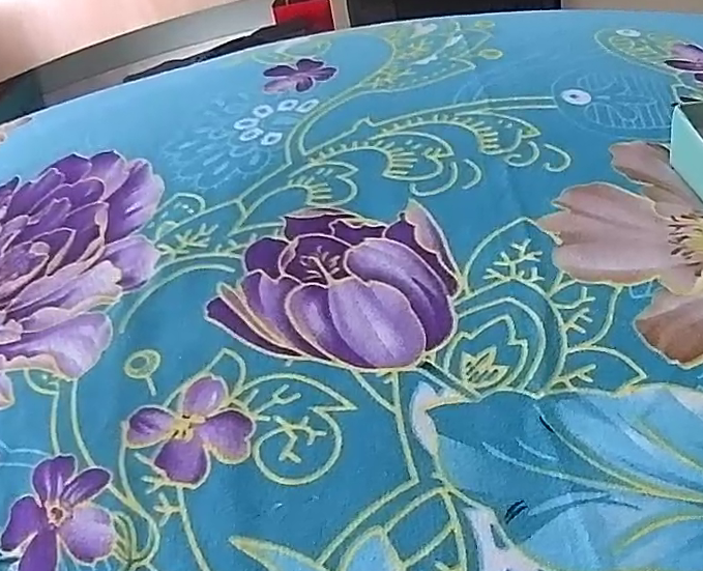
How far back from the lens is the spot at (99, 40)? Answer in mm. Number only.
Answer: 1396
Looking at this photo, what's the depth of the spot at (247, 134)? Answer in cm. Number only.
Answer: 33
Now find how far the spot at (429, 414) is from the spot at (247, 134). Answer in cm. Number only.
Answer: 20
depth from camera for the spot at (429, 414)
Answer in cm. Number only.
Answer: 18
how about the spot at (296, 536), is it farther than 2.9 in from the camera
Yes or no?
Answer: yes
